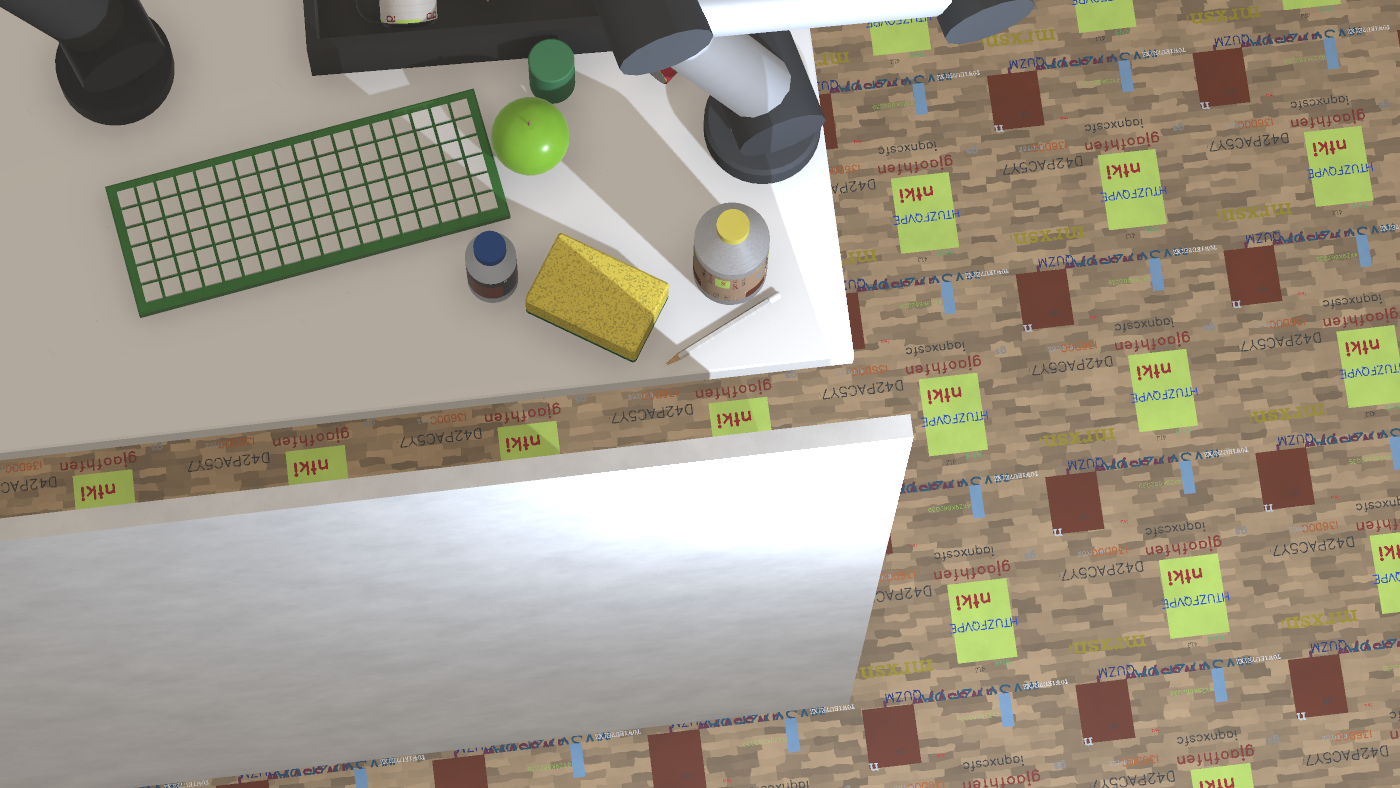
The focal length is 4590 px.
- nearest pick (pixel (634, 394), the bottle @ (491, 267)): the bottle @ (491, 267)
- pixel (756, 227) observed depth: 4.19 meters
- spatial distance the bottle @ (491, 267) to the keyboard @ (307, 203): 0.21 meters
